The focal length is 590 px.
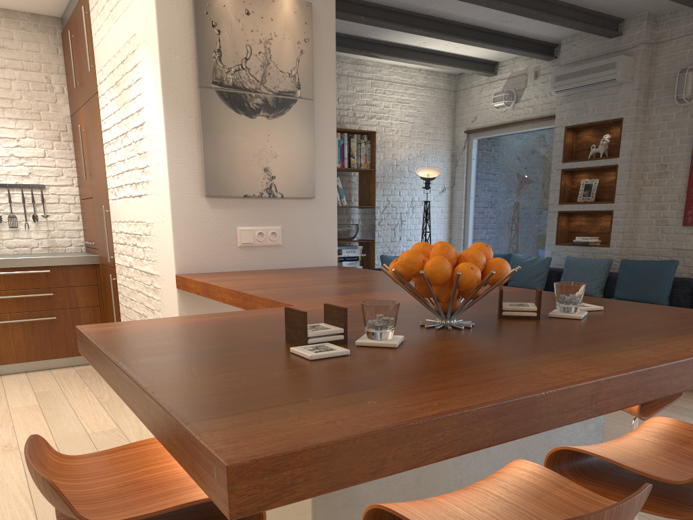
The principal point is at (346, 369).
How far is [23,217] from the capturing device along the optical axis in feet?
16.5

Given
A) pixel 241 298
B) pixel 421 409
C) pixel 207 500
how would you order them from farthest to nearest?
pixel 241 298, pixel 207 500, pixel 421 409

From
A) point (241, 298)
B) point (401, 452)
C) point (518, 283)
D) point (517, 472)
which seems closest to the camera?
point (401, 452)

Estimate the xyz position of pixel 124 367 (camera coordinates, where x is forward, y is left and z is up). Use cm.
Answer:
(115, 43, 0)

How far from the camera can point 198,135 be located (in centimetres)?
301

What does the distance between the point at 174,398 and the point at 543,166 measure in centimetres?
703

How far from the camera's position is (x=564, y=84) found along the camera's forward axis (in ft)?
20.0

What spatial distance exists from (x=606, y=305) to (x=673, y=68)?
4.95 metres

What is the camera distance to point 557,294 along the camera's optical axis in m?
1.70

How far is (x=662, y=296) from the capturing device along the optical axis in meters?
5.27

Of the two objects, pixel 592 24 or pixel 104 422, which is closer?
pixel 104 422

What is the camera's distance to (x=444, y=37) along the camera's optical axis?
18.9 feet

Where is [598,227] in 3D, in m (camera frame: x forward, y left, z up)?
(6.38, -2.73, 1.55)

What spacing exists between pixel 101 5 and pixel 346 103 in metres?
3.88

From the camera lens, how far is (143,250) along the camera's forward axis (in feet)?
11.8

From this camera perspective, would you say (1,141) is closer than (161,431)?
No

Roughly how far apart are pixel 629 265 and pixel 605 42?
2.29 metres

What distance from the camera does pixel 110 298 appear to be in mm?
4642

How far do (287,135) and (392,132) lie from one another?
468 centimetres

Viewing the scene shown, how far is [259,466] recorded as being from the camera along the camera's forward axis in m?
0.72

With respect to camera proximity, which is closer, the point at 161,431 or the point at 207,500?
the point at 161,431

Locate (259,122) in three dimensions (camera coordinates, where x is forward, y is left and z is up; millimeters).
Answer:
(3139, 463, 1314)

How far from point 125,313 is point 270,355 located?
334 cm
